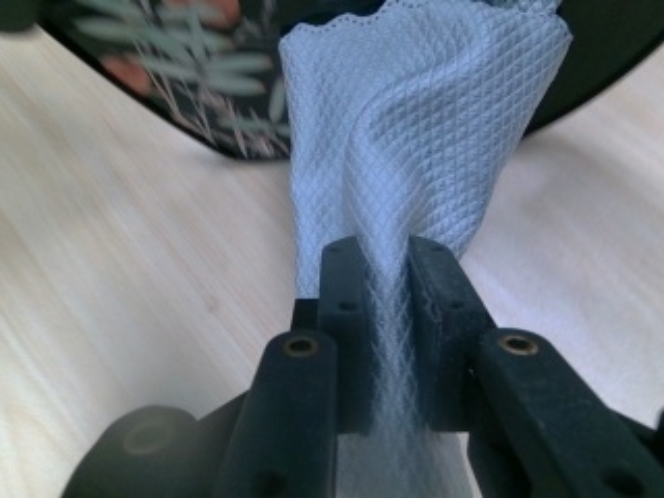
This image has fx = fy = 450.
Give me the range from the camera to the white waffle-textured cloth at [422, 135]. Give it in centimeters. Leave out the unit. 10.3
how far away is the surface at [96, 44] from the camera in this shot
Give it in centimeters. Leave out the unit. 13.6
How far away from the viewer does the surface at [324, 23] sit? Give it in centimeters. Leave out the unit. 10.8
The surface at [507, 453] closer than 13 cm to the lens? Yes.
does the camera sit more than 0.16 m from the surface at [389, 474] No.
